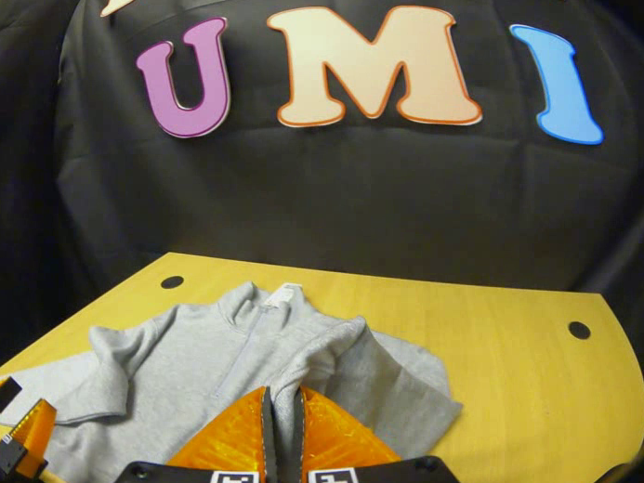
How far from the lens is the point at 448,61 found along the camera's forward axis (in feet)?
1.322

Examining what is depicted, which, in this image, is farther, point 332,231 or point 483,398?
point 332,231

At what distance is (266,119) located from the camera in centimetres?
54.7

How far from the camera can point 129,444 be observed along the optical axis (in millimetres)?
216

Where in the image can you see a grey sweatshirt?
(207, 371)

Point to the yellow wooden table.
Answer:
(523, 380)

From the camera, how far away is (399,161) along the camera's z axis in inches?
20.48

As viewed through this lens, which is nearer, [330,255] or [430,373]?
[430,373]

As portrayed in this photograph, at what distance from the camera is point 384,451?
7.6cm

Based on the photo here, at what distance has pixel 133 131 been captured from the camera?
644 millimetres

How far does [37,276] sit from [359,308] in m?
1.043

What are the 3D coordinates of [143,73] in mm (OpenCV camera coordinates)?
(-439, -514, 550)

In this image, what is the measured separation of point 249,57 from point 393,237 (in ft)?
1.698

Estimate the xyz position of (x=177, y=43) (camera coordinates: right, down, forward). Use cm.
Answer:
(-31.5, -55.2, 49.1)

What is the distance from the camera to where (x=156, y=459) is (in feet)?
0.667

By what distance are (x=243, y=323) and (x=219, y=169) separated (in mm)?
398

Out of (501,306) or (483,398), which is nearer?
(483,398)

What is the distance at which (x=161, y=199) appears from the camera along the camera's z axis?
28.66 inches

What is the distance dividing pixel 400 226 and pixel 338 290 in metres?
0.191
